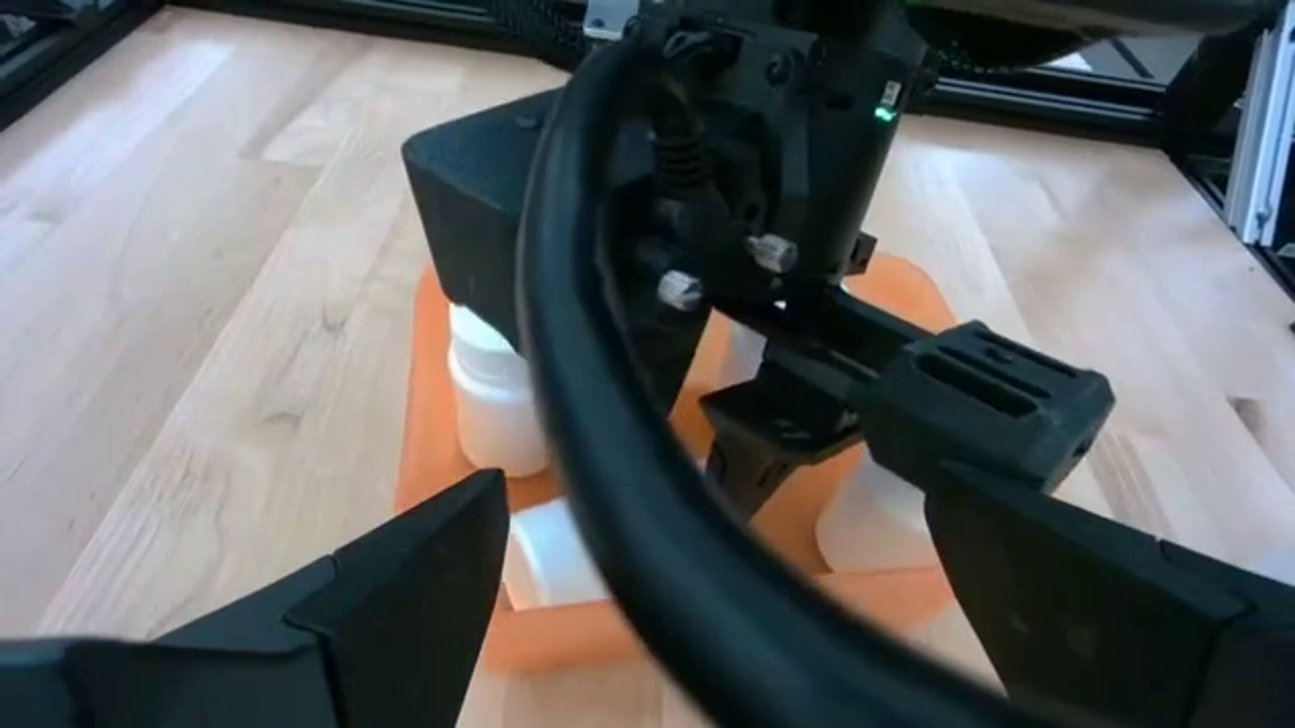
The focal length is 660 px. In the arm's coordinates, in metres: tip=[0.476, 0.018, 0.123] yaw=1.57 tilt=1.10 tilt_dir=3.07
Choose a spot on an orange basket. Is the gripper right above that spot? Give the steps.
Orange basket: at (551, 638)
Where the gripper would land: (629, 706)
Gap right in the image: about -0.026 m
Gap up in the image: about 0.013 m
Image right, in the arm's axes = (cos(yaw), sin(yaw)) = (cos(1.57), sin(1.57)) = (0.001, 1.000)
Image up, in the arm's axes = (-sin(yaw), cos(yaw)) = (-1.000, 0.001)
Move = gap right * image right + gap up * image up = -0.026 * (0.001, 1.000) + 0.013 * (-1.000, 0.001) = (-0.013, -0.026) m
New position = tip + move = (0.476, 0.018) + (-0.013, -0.026) = (0.463, -0.008) m
Length of the move = sqrt((-0.013)^2 + (-0.026)^2) = 0.029 m
Lined up (within 0.02 m)? 0.029 >= 0.02, so no
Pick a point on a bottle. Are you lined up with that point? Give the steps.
Bottle: at (500, 435)
Where the gripper would land: (629, 706)
Gap right in the image: about -0.050 m
Gap up in the image: about 0.077 m
Image right, in the arm's axes = (cos(yaw), sin(yaw)) = (cos(1.57), sin(1.57)) = (0.001, 1.000)
Image up, in the arm's axes = (-sin(yaw), cos(yaw)) = (-1.000, 0.001)
Move = gap right * image right + gap up * image up = -0.050 * (0.001, 1.000) + 0.077 * (-1.000, 0.001) = (-0.077, -0.050) m
New position = tip + move = (0.476, 0.018) + (-0.077, -0.050) = (0.399, -0.032) m
Length of the move = sqrt((-0.077)^2 + (-0.050)^2) = 0.092 m
Lined up (within 0.02 m)? 0.092 >= 0.02, so no
